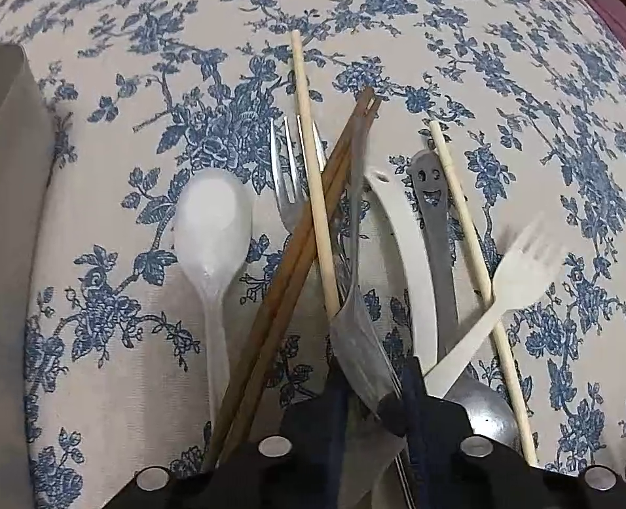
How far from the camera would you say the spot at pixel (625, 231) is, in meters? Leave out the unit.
0.205
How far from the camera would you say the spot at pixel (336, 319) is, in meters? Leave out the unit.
0.131
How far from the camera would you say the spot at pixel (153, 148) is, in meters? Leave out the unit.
0.174
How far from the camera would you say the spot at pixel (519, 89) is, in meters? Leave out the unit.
0.244
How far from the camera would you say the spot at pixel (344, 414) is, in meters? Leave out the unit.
0.088
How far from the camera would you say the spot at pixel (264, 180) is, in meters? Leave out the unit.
0.175
